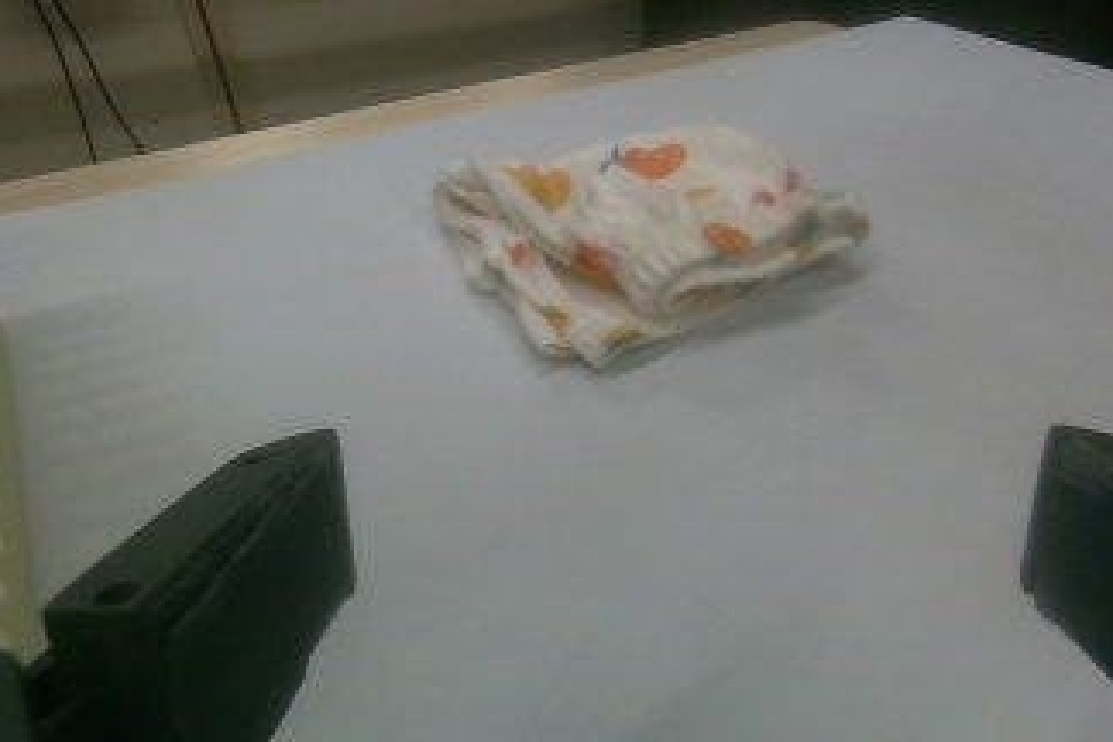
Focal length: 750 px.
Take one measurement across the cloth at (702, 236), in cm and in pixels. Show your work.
Physical size: about 15.3 cm
Endpoints: (464, 273), (865, 211)
Size in the image = sqrt((865 - 464)^2 + (273 - 211)^2) = 406 px
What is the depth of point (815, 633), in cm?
17.3
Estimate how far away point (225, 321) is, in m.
0.27
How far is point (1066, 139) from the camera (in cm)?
40.5
